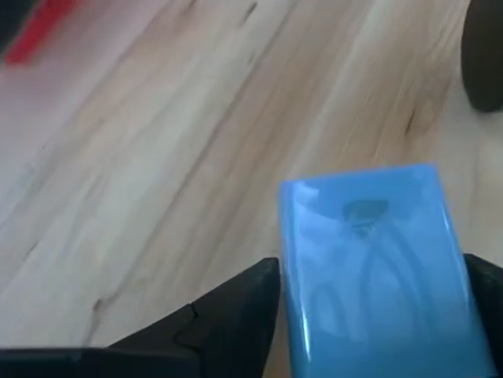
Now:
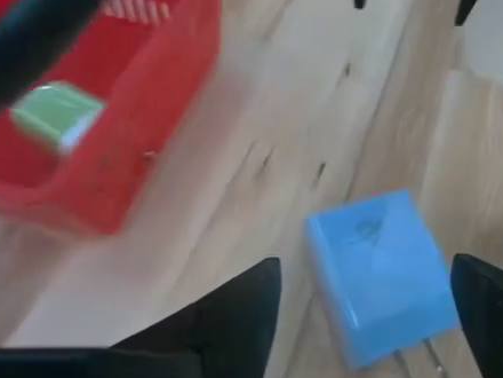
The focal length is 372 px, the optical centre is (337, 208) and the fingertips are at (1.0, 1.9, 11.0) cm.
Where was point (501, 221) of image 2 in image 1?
[451, 56]
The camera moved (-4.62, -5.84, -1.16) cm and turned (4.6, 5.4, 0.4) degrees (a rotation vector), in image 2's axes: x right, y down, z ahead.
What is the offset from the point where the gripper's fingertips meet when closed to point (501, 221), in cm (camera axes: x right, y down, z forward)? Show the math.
Same point in image 1: (451, 56)
Lens distortion: small
Without the rotation = (451, 56) rotated by (-4.6, -5.4, -0.4) degrees = (410, 92)
Disparity in y = 92 − 221 = -129 px
Pixels from centre = 92 − 208 = -116 px
Depth = (focal length × move down − pixels from centre × move ahead) ÷ disparity = (372 × (-5.84) − (-116) × (-1.16)) ÷ (-129) = (-2172.48 − 134.56) ÷ (-129) = -2307.04 ÷ (-129) = 17.9 cm
Right of the camera = (x − centre x) × depth ÷ focal length = (501 − 337) × 17.9 ÷ 372 = 7.9 cm
Down from the camera = (y − centre y) × depth ÷ focal length = (221 − 208) × 17.9 ÷ 372 = 0.6 cm
Offset = (right, down, depth) − fingertips = (7.9, 0.6, 17.9) − (1.0, 1.9, 11.0) = (6.9, -1.3, 6.9) cm
Would closing now pinch that exact spot? no
